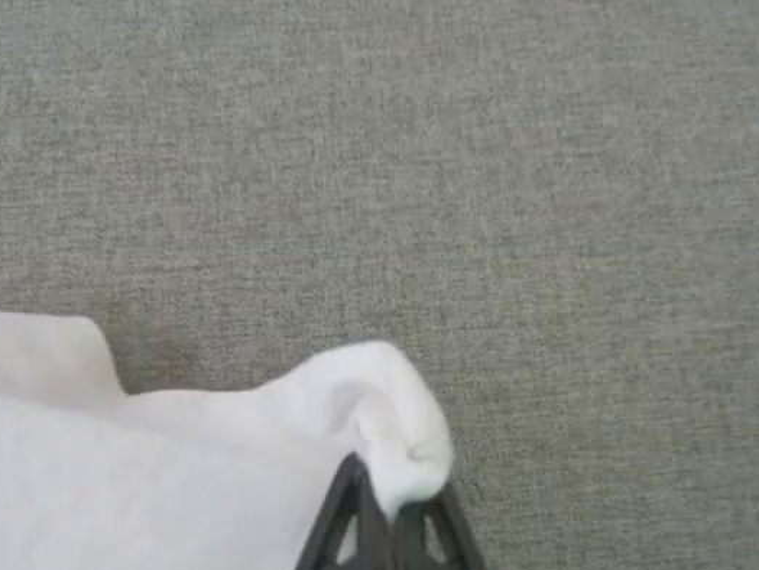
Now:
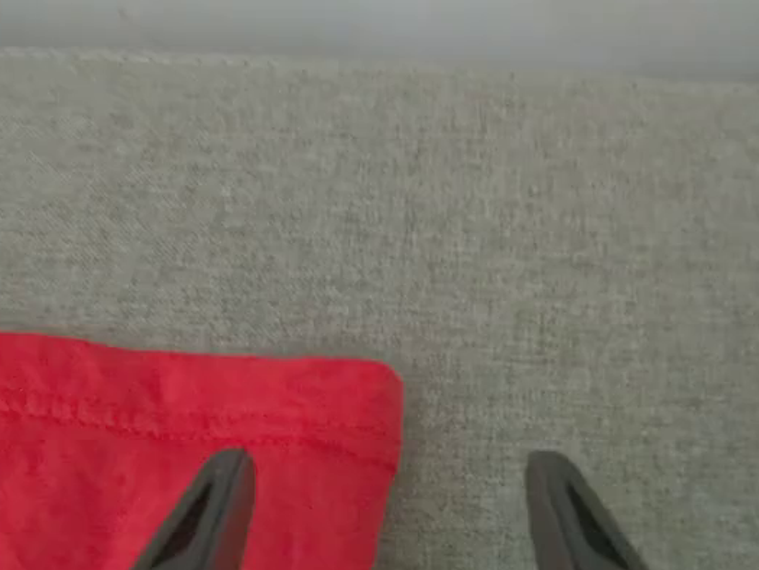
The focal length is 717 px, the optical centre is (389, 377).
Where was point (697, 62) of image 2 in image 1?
out of view
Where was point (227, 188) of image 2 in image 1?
out of view
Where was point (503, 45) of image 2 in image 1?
out of view
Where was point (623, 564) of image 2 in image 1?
on the gripper
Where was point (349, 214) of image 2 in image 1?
out of view
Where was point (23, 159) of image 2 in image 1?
out of view
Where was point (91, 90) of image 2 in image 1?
out of view
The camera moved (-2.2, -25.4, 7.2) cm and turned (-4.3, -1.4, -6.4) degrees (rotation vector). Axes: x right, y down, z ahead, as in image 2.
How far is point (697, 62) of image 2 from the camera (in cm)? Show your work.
In image 1: out of view, so can't triangulate
Depth by eye ≈ 27.8 cm
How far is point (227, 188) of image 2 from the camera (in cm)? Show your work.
In image 1: out of view, so can't triangulate
Depth by eye ≈ 17.7 cm
